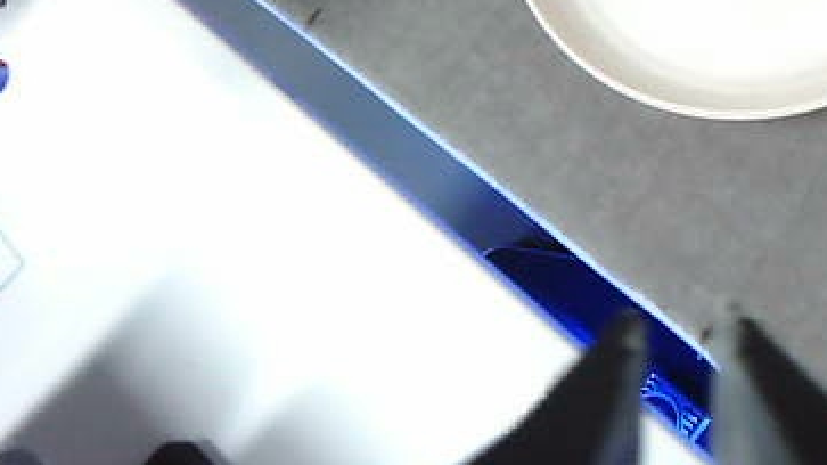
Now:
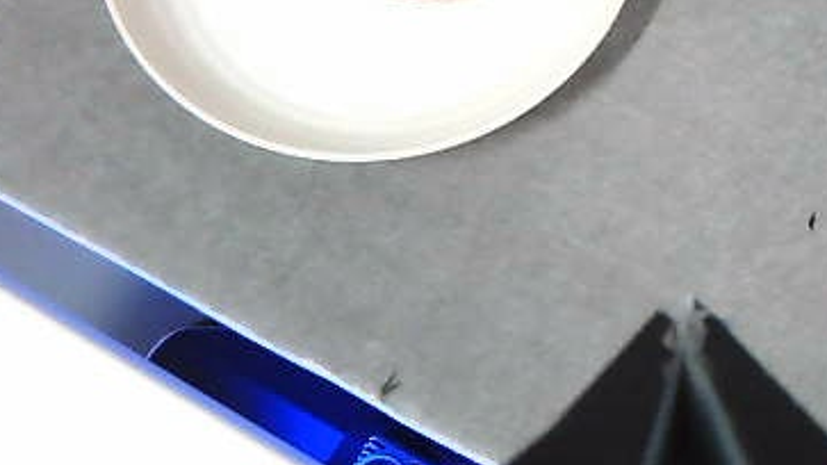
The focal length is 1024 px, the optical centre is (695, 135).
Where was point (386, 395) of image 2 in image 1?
[706, 340]
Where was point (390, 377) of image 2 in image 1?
[711, 323]
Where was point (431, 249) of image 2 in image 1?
[762, 209]
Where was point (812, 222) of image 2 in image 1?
out of view
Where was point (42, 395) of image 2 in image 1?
[417, 287]
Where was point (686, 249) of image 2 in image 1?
out of view
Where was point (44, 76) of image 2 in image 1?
[446, 8]
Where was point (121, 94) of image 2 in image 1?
[507, 31]
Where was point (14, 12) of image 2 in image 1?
out of view
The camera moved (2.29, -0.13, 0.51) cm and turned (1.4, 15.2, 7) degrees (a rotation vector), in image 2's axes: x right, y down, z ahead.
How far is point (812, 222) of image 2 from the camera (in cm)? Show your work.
In image 1: out of view, so can't triangulate
Depth by eye ≈ 38.3 cm
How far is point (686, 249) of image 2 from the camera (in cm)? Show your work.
In image 1: out of view, so can't triangulate
Depth by eye ≈ 37.8 cm
